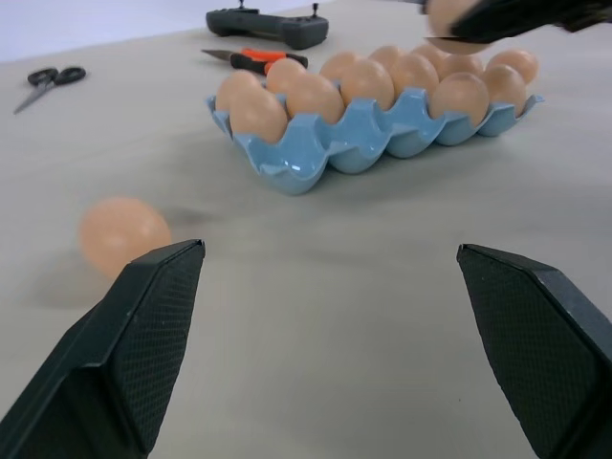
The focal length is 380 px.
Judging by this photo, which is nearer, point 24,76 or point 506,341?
point 506,341

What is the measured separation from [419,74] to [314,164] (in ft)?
0.422

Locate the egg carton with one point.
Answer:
[369,143]

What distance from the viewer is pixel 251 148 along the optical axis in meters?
0.227

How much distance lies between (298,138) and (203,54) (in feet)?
1.283

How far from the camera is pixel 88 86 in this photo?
448mm

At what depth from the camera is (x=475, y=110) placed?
0.259m

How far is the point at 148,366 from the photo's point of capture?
0.220 feet

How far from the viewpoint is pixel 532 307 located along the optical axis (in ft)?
0.234

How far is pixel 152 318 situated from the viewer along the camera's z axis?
0.069m

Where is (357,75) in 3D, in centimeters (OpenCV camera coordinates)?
(3.9, -11.6, 27.9)

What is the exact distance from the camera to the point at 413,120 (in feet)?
0.895

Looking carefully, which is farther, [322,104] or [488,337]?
[322,104]

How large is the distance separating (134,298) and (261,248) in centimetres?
14.6

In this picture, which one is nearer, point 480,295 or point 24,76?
point 480,295

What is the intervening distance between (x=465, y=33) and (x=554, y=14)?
0.162 ft

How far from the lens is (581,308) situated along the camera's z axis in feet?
0.214

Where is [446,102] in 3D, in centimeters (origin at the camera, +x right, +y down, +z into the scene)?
(9.9, -9.0, 26.2)
